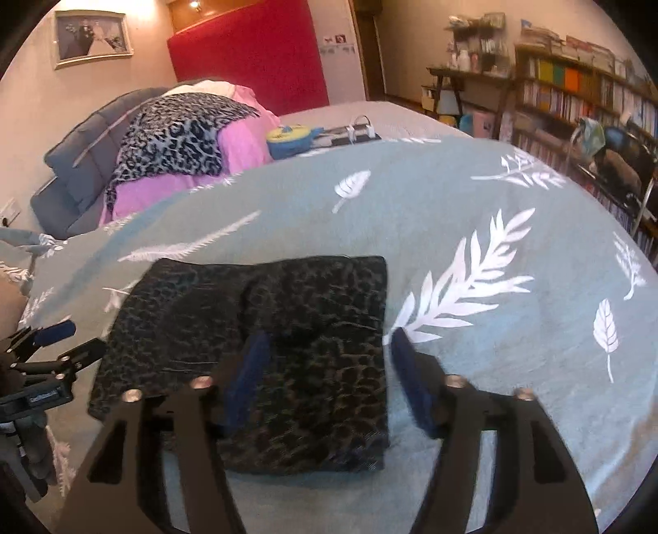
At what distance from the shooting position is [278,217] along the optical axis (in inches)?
13.82

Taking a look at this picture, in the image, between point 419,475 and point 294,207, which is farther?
point 294,207

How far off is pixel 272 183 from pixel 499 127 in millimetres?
2359

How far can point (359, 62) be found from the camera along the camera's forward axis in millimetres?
2535

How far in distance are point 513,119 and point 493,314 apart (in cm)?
231.1

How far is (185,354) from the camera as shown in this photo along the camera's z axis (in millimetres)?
180

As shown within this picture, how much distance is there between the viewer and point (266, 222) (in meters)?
0.350

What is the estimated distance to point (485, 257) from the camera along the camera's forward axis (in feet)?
0.794

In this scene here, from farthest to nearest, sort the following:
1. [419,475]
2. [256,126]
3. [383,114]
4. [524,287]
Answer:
[383,114]
[256,126]
[524,287]
[419,475]

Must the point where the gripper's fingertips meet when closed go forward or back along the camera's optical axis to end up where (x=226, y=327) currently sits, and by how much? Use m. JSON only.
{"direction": "forward", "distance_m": 0.053}

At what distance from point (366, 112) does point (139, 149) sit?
1.529 metres

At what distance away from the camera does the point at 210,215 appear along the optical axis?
39.2 cm

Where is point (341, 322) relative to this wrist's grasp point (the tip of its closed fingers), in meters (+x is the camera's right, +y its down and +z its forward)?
(0.008, -0.004, 0.027)

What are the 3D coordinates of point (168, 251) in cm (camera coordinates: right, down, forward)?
(-25.9, -3.1, 35.6)

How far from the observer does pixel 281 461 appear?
105 millimetres

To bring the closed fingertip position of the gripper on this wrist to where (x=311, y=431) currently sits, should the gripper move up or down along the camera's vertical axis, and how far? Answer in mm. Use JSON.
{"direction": "down", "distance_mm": 50}

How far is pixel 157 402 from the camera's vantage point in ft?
0.202

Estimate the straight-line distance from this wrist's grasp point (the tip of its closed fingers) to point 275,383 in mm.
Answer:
53

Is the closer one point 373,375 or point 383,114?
point 373,375

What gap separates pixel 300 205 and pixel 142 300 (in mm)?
247

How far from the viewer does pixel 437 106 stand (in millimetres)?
2369

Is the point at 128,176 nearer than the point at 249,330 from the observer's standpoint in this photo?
No

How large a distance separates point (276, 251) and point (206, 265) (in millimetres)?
89

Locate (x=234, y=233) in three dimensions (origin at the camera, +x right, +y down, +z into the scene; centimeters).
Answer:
(-13.4, -5.3, 34.8)

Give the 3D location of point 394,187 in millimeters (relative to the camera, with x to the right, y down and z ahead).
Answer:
(98, -121, 349)

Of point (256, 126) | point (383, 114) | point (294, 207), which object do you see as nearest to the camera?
point (294, 207)

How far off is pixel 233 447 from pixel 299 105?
314.7cm
